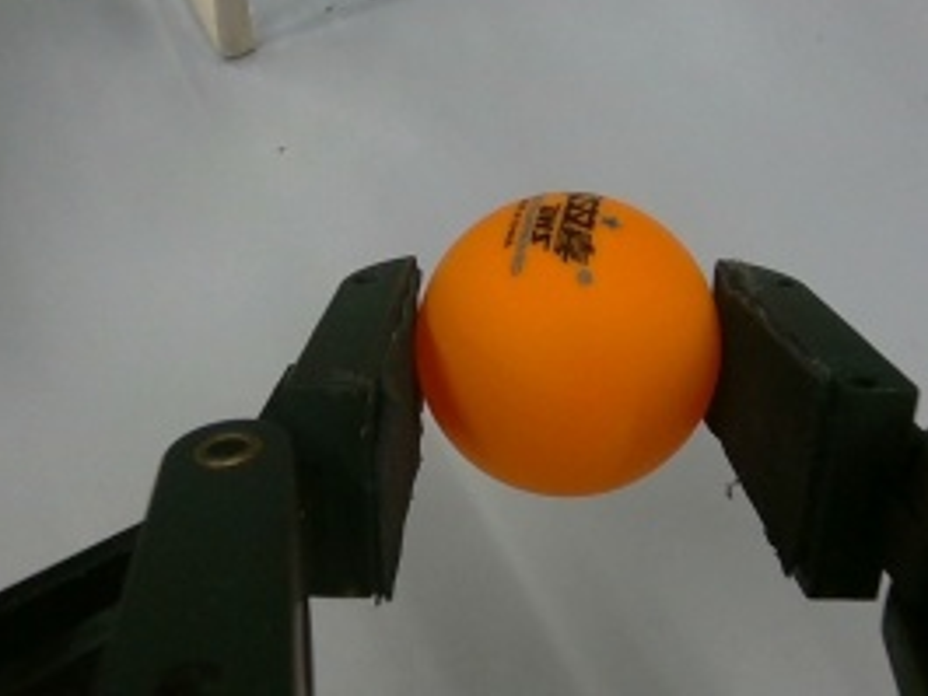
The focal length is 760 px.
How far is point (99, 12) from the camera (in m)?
0.23
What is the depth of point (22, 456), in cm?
16.4
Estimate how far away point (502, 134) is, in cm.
21.3
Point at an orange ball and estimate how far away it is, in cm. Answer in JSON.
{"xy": [569, 330], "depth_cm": 7.2}
